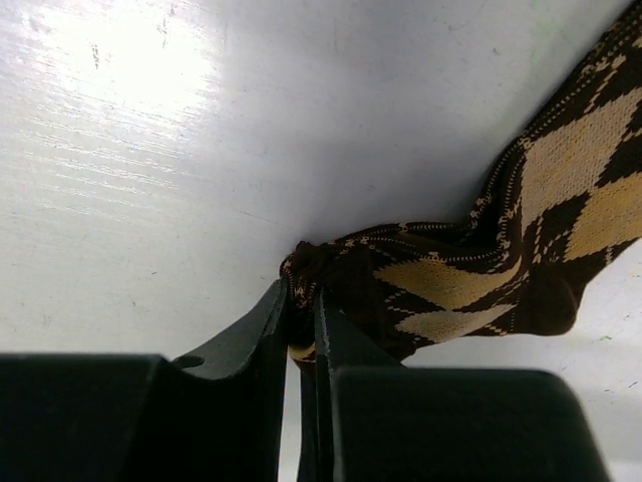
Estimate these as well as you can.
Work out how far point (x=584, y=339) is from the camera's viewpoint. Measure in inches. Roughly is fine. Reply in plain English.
It's about 8 inches away.
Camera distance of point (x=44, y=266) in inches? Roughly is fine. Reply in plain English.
Around 6 inches.
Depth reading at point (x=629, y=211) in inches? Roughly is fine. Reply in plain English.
I'd estimate 6 inches.
